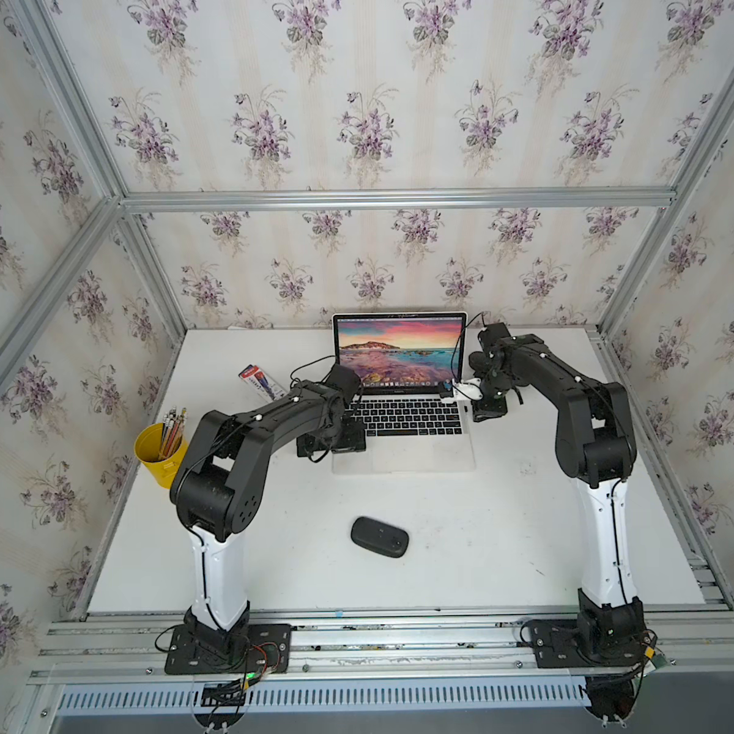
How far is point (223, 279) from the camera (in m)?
1.154
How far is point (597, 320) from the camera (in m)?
1.269
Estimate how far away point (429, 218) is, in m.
1.038
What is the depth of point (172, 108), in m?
0.845
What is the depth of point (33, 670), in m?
0.731
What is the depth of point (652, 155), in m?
0.928
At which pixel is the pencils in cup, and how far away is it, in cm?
(173, 428), 84.0 cm
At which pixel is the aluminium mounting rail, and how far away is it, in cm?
(68, 652), 75.3 cm
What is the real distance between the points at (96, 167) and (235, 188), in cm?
25.9
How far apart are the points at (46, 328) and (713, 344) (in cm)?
124.1
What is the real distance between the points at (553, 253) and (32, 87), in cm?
109.1
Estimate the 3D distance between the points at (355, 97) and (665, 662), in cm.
111.6
